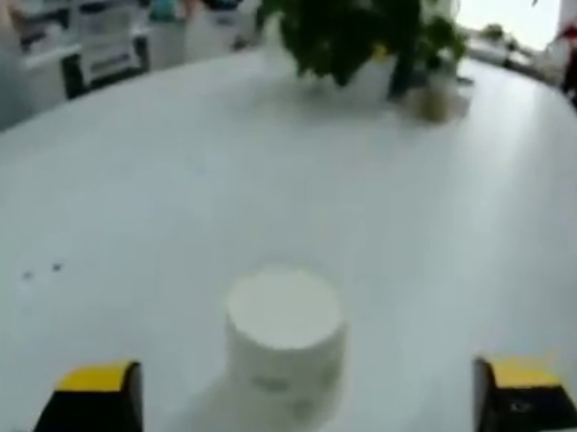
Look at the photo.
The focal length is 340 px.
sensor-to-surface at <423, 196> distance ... 36.6 cm
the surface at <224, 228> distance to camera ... 31.3 cm
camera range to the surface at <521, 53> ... 231.2 cm
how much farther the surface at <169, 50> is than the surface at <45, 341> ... 229.7 cm
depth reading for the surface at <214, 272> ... 26.8 cm
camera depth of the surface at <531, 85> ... 113.5 cm
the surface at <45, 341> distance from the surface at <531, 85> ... 168.4 cm
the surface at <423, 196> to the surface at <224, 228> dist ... 22.1 cm
